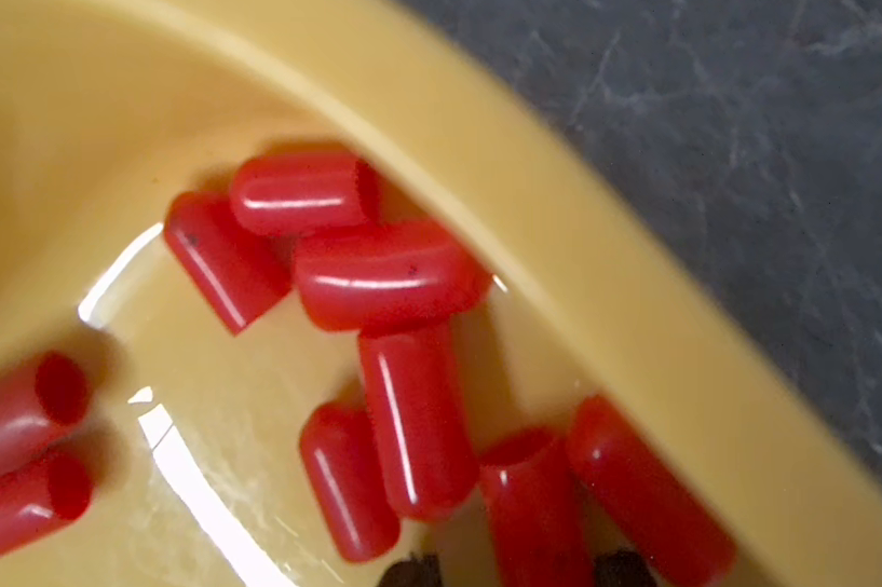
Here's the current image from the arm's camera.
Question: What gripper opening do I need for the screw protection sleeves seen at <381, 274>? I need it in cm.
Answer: 1.2 cm

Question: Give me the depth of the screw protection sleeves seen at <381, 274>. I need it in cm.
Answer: 8.6 cm

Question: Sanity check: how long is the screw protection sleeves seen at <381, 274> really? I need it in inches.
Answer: 0.9 in

